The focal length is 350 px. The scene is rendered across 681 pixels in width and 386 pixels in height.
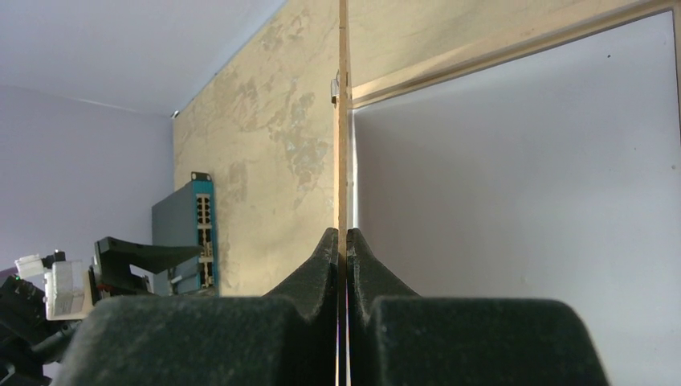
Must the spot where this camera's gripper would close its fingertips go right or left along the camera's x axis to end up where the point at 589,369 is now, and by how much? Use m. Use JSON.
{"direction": "right", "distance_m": 0.023}

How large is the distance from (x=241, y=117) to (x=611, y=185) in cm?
58.5

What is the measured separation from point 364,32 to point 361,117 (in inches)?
4.20

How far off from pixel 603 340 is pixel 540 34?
240 millimetres

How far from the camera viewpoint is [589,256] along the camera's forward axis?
256 millimetres

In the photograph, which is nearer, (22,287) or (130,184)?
(22,287)

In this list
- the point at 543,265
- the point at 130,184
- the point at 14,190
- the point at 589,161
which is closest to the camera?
the point at 589,161

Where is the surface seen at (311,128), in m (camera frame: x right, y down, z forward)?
(-0.050, -0.101, 0.501)

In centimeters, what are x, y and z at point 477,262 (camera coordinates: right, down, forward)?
(11.9, 5.8, 31.8)

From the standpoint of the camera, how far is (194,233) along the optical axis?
0.700 meters

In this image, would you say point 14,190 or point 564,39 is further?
point 14,190

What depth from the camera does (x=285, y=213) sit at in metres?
0.543

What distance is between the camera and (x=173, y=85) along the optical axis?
82.7 centimetres

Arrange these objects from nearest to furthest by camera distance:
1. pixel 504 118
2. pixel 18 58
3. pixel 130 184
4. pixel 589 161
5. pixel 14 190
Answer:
pixel 589 161 < pixel 504 118 < pixel 18 58 < pixel 14 190 < pixel 130 184

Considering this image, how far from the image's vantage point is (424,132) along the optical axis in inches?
14.37

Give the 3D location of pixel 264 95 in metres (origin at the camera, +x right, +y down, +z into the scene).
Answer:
(-0.142, -0.178, 0.600)

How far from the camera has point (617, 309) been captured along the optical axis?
243mm

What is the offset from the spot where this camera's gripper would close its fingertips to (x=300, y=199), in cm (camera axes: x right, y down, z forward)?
(-6.6, -1.5, 36.5)

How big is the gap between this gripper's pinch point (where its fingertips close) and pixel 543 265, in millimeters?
209

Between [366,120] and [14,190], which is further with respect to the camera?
[14,190]

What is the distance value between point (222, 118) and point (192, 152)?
170mm

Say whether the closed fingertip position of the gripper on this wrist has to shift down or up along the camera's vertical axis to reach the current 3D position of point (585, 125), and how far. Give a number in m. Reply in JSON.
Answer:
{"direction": "up", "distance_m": 0.070}

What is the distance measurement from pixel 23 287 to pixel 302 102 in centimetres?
40.3

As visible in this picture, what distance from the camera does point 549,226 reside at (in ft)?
0.906

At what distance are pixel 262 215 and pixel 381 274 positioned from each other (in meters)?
0.521

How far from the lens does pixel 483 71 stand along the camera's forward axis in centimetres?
32.1

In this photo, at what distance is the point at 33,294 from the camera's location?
0.387m
